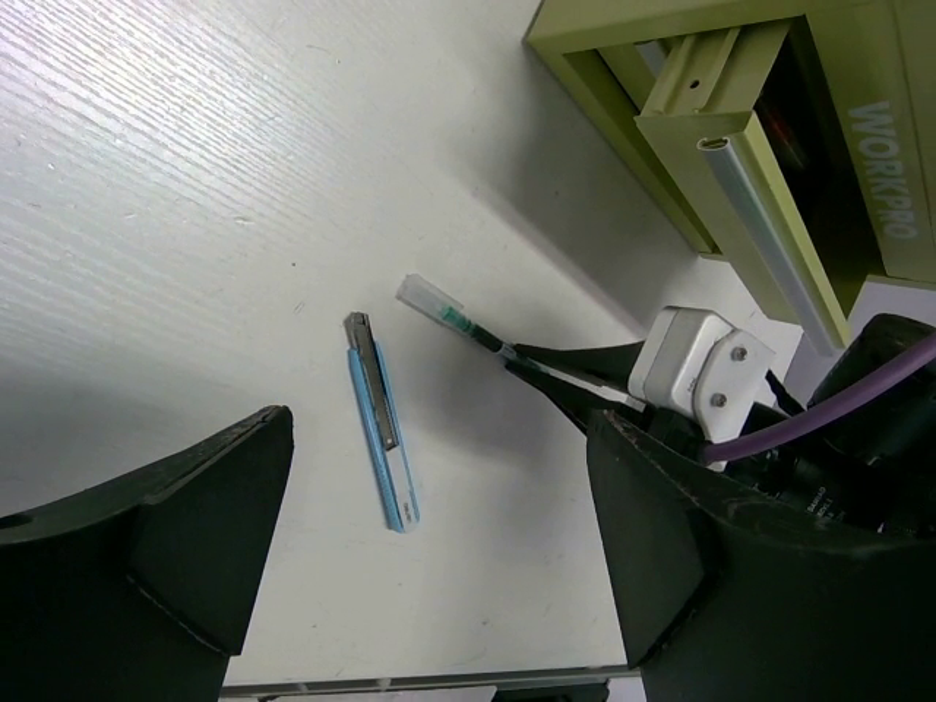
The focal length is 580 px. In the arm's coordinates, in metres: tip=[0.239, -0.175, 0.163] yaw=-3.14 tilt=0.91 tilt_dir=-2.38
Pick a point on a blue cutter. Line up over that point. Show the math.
Blue cutter: pixel (383, 424)
Going straight down, the gripper lands at: (218, 318)
Gap right in the image ≈ 0.080 m
Gap up in the image ≈ -0.073 m
Image right, in the arm's axes = (cos(yaw), sin(yaw)) = (cos(-3.14), sin(-3.14)) = (-1.000, -0.002)
Image up, in the arm's axes = (-sin(yaw), cos(yaw)) = (0.002, -1.000)
Move = gap right · image right + gap up · image up = 0.080 · (-1.000, -0.002) + (-0.073) · (0.002, -1.000) = (-0.080, 0.073) m
Target = tip + move = (0.239, -0.175) + (-0.080, 0.073) = (0.159, -0.102) m
Length of the move = √((-0.080)² + 0.073²) = 0.108 m
Already lined up (within 0.02 m)? 0.108 ≥ 0.02, so no
